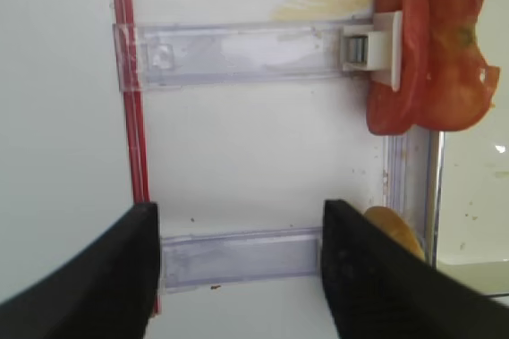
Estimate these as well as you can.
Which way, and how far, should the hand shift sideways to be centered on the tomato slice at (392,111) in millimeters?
About 81 mm to the right.
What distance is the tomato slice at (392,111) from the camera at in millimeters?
Estimated at 232 mm.
